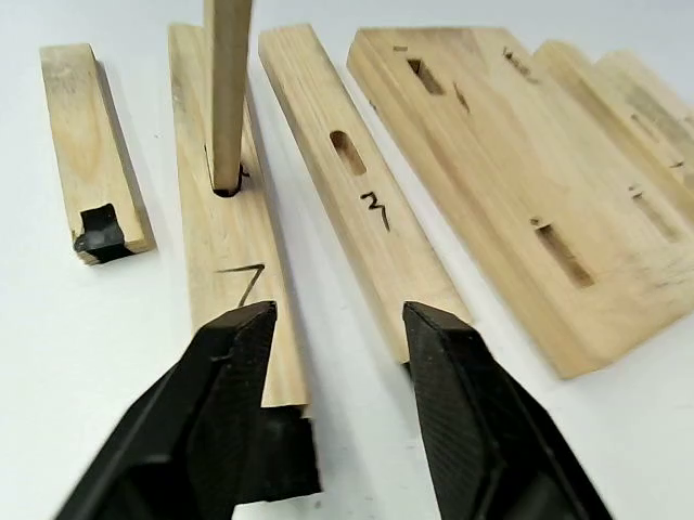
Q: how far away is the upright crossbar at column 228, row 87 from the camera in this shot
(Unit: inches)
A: about 4.3in
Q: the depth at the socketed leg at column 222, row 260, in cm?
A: about 13.7cm
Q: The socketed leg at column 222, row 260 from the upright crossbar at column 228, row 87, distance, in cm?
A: about 6.3cm
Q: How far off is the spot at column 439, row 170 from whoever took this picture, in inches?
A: about 7.4in
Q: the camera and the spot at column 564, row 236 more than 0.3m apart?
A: no
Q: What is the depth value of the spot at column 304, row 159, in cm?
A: about 18.4cm
